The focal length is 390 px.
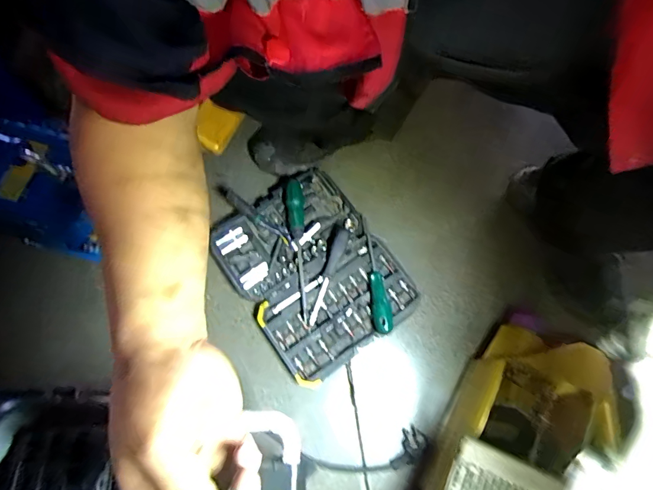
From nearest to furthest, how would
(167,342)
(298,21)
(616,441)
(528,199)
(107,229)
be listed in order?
(298,21) < (167,342) < (107,229) < (616,441) < (528,199)

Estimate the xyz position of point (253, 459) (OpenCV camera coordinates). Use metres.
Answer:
(-0.048, 0.141, 0.253)

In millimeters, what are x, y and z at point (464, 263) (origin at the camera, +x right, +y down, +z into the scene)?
(243, 33, 678)

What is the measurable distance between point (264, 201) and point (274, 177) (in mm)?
125

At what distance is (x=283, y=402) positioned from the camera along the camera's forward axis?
60.7cm

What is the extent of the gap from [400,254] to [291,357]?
0.849 ft

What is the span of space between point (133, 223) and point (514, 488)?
0.429m

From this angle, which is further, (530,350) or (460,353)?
(460,353)

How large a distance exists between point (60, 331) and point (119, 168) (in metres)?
0.462

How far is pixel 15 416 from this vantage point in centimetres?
32.5

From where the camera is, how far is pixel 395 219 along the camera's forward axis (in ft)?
2.345

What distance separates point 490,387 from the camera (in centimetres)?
50.5

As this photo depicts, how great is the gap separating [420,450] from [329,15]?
56.0cm

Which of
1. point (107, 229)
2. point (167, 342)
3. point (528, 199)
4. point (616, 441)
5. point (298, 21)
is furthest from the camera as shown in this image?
point (528, 199)

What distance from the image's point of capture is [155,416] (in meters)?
0.222

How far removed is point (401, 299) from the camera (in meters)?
0.632

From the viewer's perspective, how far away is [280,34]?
0.241 meters

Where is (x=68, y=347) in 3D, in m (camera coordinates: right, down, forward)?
(-0.424, 0.169, 0.635)

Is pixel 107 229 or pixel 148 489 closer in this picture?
pixel 148 489

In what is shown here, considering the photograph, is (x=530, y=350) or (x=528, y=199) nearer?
(x=530, y=350)

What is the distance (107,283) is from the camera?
10.75 inches

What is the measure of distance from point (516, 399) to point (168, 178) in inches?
23.35

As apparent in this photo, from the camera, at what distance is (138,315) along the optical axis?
0.262m
